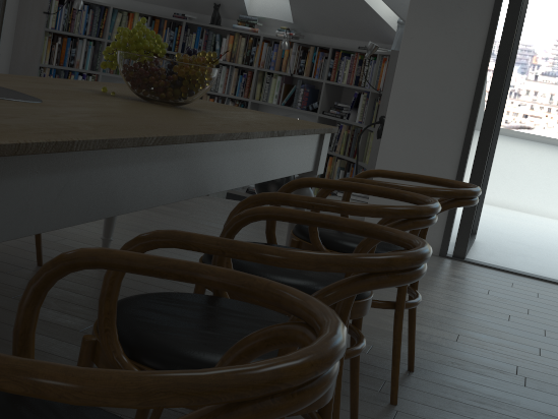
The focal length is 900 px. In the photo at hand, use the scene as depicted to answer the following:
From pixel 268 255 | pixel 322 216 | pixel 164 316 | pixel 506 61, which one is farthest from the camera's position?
pixel 506 61

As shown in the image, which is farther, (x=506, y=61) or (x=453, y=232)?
(x=453, y=232)

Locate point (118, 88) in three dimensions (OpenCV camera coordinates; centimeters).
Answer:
(-64, -48, 355)

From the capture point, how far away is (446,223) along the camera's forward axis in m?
5.87

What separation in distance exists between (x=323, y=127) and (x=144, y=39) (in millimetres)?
859

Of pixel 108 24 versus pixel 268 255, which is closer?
pixel 268 255

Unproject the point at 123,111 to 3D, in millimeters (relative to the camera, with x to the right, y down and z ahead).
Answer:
(-432, -272, 2481)

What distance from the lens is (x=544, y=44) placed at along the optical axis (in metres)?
21.9

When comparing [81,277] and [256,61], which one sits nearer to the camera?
[81,277]

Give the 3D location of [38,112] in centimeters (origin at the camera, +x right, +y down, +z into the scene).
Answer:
(-54, -22, 199)

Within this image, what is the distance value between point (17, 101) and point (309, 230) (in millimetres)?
1103

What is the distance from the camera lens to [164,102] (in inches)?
119

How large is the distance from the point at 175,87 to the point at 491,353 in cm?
180

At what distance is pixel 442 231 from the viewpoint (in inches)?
232

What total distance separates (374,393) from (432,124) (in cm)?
312

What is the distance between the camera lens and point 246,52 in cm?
1062

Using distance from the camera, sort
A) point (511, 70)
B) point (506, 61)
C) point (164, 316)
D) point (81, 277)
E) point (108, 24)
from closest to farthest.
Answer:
point (164, 316), point (81, 277), point (506, 61), point (511, 70), point (108, 24)

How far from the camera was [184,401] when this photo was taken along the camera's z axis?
0.77 metres

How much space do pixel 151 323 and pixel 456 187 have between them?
179cm

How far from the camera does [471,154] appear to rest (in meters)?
9.65

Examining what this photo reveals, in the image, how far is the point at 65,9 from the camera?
379 inches

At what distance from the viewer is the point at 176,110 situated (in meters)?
2.94

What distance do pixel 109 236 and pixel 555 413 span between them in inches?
79.6
